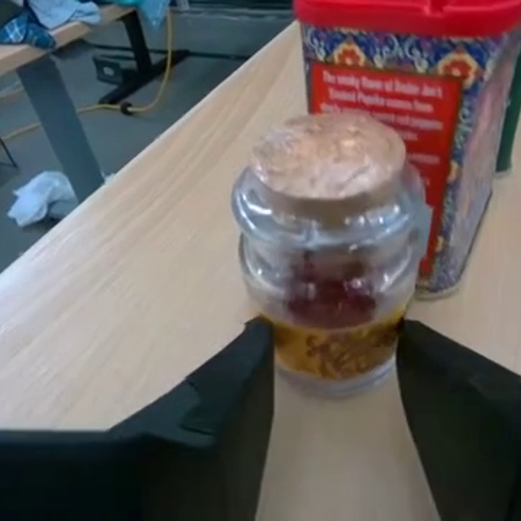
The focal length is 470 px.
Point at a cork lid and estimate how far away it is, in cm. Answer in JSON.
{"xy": [329, 158], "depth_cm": 8.9}
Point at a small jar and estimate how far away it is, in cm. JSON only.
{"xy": [332, 216], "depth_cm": 8.5}
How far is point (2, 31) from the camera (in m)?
0.888
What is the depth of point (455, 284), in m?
0.141
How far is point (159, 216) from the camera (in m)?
0.184
